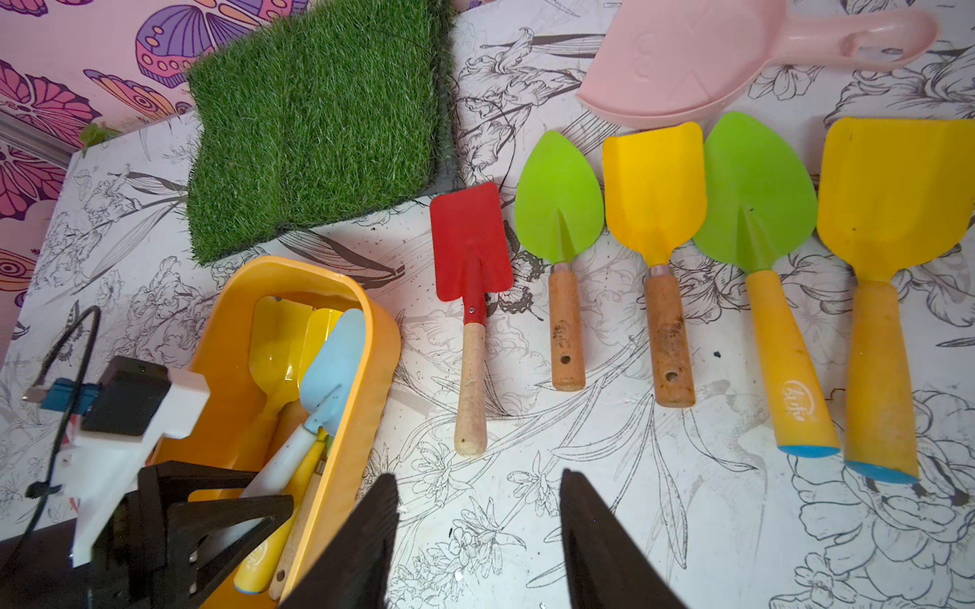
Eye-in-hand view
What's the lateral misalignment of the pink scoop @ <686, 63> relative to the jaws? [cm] Approximately 16.8 cm to the right.
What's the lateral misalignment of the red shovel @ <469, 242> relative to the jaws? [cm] Approximately 1.0 cm to the left.
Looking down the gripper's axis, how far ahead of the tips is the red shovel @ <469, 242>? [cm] 22.1 cm forward.
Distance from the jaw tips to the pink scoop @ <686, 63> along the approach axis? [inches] The pink scoop @ <686, 63> is 10.7 in ahead.
